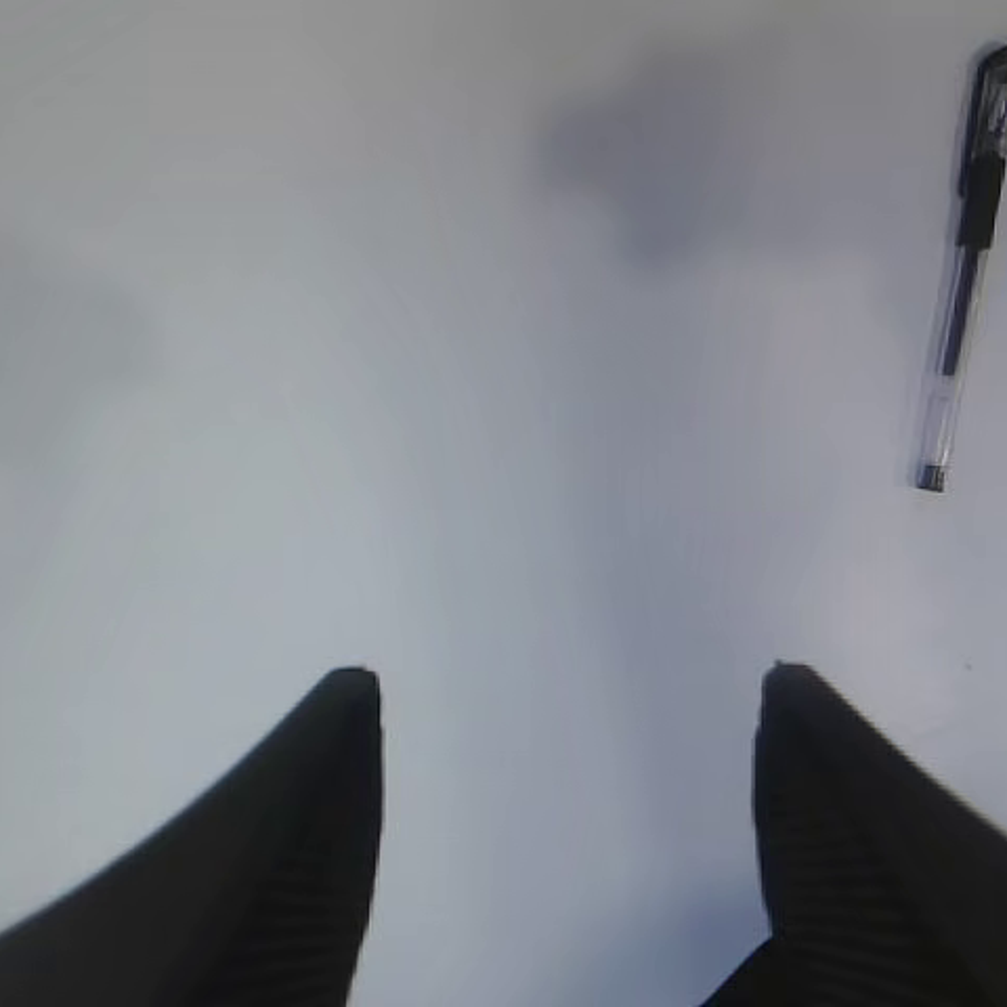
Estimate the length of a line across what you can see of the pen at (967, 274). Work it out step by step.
True size ~ 14.8 cm
Edge pixels: (935, 492), (1001, 50)
Apparent size = sqrt((1001 - 935)**2 + (492 - 50)**2) = 447 px
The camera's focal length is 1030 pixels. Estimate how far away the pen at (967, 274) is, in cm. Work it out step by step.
Distance = focal length * true size / apparent size = 1030 * 14.8 / 447 = 34.1 cm
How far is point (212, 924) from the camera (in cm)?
7.1
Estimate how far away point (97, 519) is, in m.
0.326
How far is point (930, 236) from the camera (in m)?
0.353
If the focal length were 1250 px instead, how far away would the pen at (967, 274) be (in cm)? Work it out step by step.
Distance = focal length * true size / apparent size = 1250 * 14.8 / 447 = 41.4 cm
